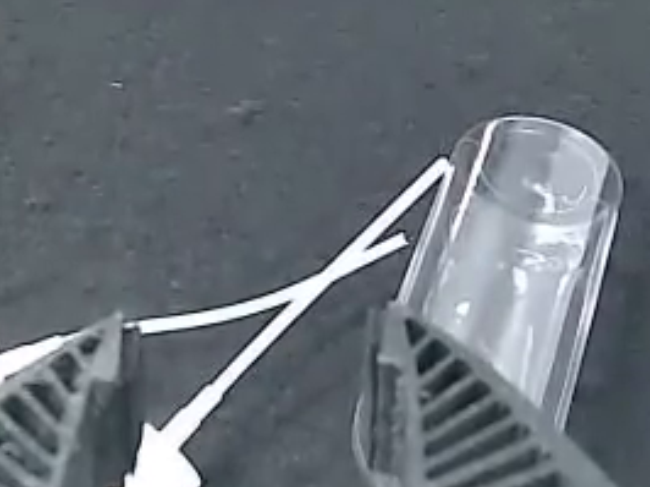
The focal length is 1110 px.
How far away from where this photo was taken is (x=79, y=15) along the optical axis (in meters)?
0.36

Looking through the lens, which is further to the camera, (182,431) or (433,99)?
(433,99)

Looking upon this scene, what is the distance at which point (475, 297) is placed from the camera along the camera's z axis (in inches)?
10.27

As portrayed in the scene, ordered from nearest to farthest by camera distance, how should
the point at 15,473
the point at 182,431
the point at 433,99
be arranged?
the point at 15,473 < the point at 182,431 < the point at 433,99

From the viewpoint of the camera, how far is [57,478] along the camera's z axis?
0.331 feet

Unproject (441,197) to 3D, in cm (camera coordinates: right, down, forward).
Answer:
(3.0, -1.2, 28.6)

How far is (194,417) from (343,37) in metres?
0.14

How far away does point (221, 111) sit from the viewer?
0.33 meters

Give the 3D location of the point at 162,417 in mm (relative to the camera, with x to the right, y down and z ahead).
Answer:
(-40, 43, 276)

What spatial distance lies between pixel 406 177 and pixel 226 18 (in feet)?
0.28

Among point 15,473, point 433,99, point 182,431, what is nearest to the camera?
point 15,473

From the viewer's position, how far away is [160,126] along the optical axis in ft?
1.09

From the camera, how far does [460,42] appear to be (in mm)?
346

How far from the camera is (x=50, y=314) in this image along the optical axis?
296mm

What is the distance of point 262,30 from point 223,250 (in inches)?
3.36

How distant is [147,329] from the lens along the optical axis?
0.29 metres

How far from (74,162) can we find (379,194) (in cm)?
9.1

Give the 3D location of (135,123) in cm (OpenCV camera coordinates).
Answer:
(-5.8, -3.6, 33.3)

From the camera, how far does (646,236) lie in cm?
30.4

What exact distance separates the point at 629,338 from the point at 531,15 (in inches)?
4.54

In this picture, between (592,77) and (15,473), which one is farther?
(592,77)

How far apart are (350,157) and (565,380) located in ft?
0.31

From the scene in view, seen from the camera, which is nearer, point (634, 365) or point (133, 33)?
point (634, 365)
